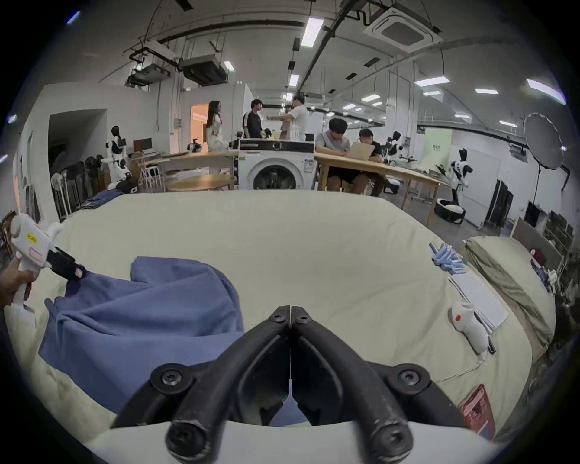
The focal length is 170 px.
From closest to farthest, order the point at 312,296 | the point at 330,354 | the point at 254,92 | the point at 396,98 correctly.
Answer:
the point at 330,354 < the point at 312,296 < the point at 396,98 < the point at 254,92

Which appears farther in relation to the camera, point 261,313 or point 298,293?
point 298,293

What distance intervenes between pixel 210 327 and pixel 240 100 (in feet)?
21.81

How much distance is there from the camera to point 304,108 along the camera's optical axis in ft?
7.88

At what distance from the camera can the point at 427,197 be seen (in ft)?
11.66

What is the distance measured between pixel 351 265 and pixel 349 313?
134mm

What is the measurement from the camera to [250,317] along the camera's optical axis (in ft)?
0.78

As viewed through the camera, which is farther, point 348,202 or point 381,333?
point 348,202

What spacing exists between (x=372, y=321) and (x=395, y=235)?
0.40 meters

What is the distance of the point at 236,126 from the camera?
16.618ft

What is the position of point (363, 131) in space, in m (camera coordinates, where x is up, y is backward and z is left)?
(1.318, -1.879, -0.971)

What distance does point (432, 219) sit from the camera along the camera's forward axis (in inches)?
98.86

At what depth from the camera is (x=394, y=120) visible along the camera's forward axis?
456.0 centimetres

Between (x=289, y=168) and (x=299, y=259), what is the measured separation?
1057mm

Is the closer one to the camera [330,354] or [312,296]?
[330,354]

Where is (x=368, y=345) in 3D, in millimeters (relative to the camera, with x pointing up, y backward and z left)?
(-167, -200, -115)

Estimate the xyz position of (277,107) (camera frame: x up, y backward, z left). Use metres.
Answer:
(5.612, -6.458, 0.581)

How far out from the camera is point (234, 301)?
24.5 centimetres

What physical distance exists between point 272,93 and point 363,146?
711.2 cm

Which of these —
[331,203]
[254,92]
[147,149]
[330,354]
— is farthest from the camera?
[254,92]

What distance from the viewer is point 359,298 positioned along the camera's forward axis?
28.3 centimetres

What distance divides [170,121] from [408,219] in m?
6.63

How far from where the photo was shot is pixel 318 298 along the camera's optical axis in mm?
283
